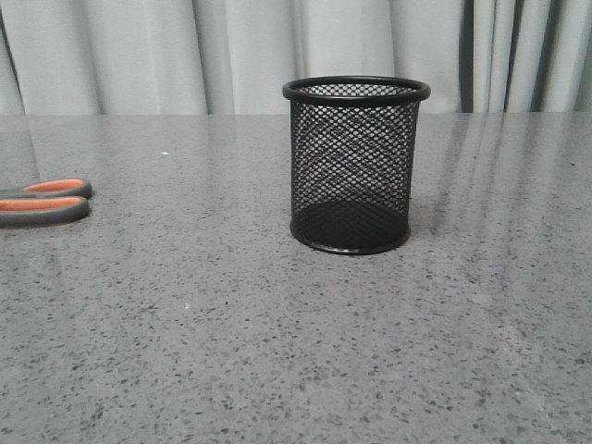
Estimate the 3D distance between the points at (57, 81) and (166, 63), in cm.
16.1
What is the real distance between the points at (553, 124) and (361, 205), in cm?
56.1
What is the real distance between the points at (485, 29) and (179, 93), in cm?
44.4
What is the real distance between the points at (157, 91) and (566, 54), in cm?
60.4
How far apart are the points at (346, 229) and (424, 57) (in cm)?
50.8
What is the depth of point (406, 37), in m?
0.684
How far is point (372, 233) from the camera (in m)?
0.275
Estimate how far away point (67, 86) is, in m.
0.653
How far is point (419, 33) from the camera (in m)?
0.674
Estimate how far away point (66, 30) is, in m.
0.626
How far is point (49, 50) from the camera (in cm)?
63.5
